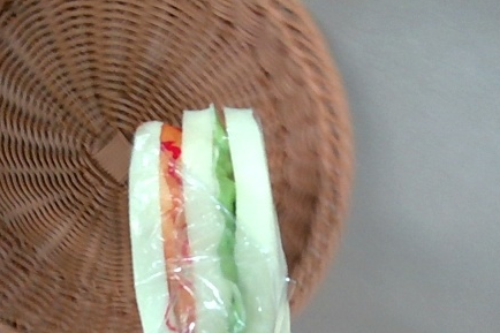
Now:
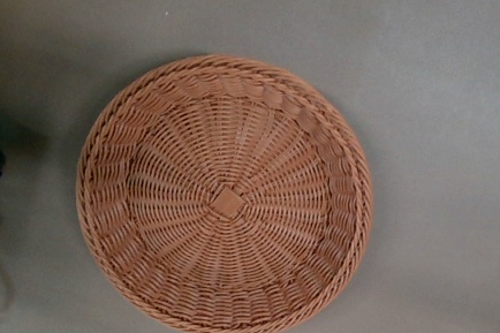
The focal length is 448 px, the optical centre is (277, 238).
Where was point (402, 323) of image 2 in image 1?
out of view
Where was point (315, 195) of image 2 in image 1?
hidden
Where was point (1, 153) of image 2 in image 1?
out of view
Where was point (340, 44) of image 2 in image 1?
out of view
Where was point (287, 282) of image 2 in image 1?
hidden
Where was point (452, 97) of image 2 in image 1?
out of view
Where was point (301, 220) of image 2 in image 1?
hidden
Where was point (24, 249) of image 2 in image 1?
out of view
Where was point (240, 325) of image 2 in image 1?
out of view
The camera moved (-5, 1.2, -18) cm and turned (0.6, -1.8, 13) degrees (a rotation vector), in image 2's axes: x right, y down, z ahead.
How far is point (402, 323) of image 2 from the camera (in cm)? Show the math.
In image 1: out of view, so can't triangulate
Estimated depth: about 55.3 cm
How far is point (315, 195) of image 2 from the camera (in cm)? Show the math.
In image 1: hidden, so can't triangulate
Estimated depth: about 47.4 cm
